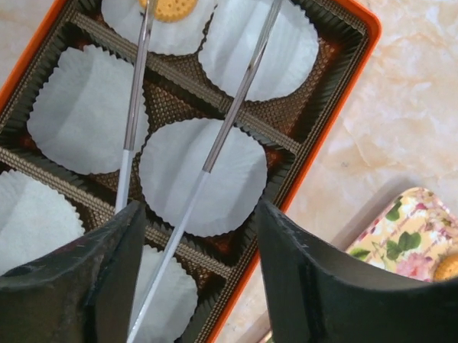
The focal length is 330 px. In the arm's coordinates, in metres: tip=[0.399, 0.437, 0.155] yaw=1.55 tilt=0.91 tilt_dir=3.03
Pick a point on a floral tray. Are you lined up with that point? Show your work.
Floral tray: at (417, 232)
Spot straight below the gripper: (186, 192)
Offset right in the image: about 0.214 m
Offset up in the image: about -0.038 m
Image right, in the arm's axes = (cos(yaw), sin(yaw)) = (cos(1.55), sin(1.55)) = (0.021, 1.000)
Image up, in the arm's axes = (-sin(yaw), cos(yaw)) = (-1.000, 0.021)
Move = offset right * image right + offset up * image up = 0.214 * (0.021, 1.000) + (-0.038) * (-1.000, 0.021) = (0.042, 0.213) m
Goal = tip + move = (0.399, 0.437) + (0.042, 0.213) = (0.441, 0.650) m
Length of the move = sqrt(0.042^2 + 0.213^2) = 0.217 m
Lined up (within 0.02 m)? 0.217 >= 0.02, so no
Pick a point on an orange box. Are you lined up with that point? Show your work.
Orange box: at (298, 117)
Spot straight below the gripper: (186, 192)
Offset right in the image: about 0.094 m
Offset up in the image: about 0.063 m
Image right, in the arm's axes = (cos(yaw), sin(yaw)) = (cos(1.55), sin(1.55)) = (0.021, 1.000)
Image up, in the arm's axes = (-sin(yaw), cos(yaw)) = (-1.000, 0.021)
Move = offset right * image right + offset up * image up = 0.094 * (0.021, 1.000) + 0.063 * (-1.000, 0.021) = (-0.061, 0.095) m
Goal = tip + move = (0.399, 0.437) + (-0.061, 0.095) = (0.338, 0.532) m
Length of the move = sqrt((-0.061)^2 + 0.095^2) = 0.113 m
Lined up (within 0.02 m)? 0.113 >= 0.02, so no
